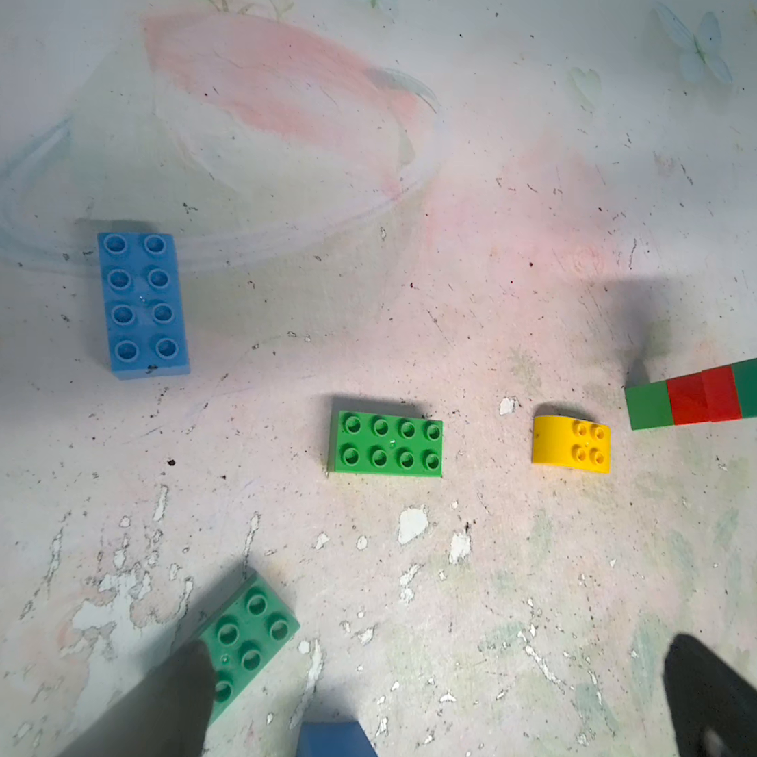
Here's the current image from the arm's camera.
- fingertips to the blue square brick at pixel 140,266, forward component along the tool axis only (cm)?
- Approx. 15.9 cm.
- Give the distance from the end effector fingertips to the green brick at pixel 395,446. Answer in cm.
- Around 16.7 cm to the green brick at pixel 395,446.
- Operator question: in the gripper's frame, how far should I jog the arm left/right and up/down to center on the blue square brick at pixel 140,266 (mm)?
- Aligning the claw with the blue square brick at pixel 140,266 in the gripper frame takes 143 mm to the left and 35 mm up.
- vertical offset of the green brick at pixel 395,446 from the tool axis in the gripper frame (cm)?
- For the arm to point straight at the green brick at pixel 395,446, its up/down shift in gripper coordinates is 6.0 cm down.
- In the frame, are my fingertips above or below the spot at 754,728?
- The fingertips appear above the spot at 754,728 in the frame.
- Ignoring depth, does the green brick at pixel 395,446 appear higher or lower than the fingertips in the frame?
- The green brick at pixel 395,446 is higher in the frame.
